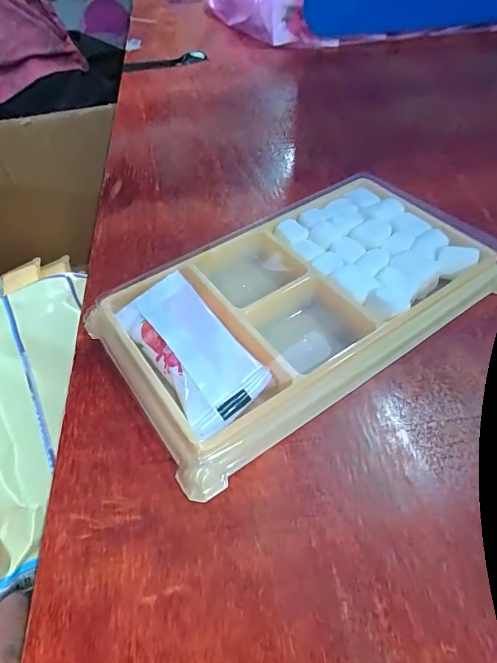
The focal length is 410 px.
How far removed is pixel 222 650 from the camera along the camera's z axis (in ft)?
0.28

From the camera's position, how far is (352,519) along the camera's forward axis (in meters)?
0.10

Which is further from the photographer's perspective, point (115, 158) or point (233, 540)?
point (115, 158)

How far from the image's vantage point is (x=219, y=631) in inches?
3.49

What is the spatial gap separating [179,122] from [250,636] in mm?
266

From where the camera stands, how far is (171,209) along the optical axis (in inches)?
7.77

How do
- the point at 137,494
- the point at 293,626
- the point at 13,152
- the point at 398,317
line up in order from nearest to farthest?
the point at 293,626 → the point at 137,494 → the point at 398,317 → the point at 13,152

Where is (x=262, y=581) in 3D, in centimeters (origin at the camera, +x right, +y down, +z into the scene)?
(0.3, 6.0, 9.5)

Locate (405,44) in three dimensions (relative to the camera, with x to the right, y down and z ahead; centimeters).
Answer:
(12.5, -22.8, 33.5)

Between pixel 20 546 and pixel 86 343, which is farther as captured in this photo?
pixel 20 546

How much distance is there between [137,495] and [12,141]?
63.5 centimetres

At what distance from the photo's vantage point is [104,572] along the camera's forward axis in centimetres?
9.7

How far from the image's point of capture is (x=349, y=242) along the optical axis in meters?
0.15

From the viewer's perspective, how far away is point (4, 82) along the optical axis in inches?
24.20

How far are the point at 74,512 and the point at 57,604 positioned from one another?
21 mm

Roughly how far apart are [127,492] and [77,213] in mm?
617

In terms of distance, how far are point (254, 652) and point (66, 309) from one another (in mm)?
223

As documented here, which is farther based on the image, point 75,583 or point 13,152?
point 13,152

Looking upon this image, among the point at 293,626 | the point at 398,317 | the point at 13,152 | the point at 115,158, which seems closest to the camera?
the point at 293,626

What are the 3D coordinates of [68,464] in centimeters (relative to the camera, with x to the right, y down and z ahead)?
(-5.2, 3.9, 11.6)

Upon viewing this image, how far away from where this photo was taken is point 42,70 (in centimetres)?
64.1

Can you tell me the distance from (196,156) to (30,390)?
15.7 cm

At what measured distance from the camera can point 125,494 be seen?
0.11 metres
